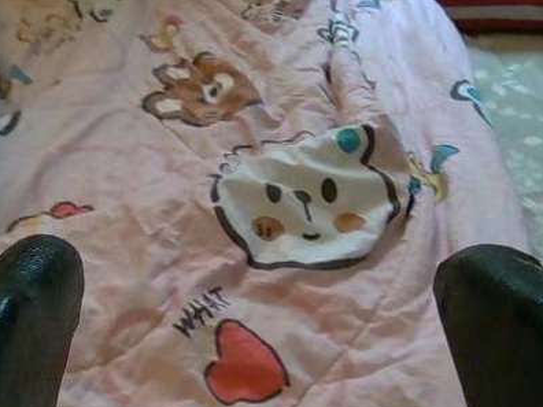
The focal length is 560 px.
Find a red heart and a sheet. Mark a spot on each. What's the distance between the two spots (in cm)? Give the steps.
Red heart: pixel (248, 373), depth: about 44.4 cm
Sheet: pixel (261, 192), depth: about 55.9 cm
Difference in the image plane: about 15.6 cm
Depth difference = 55.9 - 44.4 = 11.5 cm
Distance = sqrt(difference in the image plane^2 + depth difference^2) = sqrt(15.6^2 + 11.5^2) = 19.4 cm
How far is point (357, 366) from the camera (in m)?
0.451
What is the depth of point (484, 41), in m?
0.983
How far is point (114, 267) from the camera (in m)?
0.500
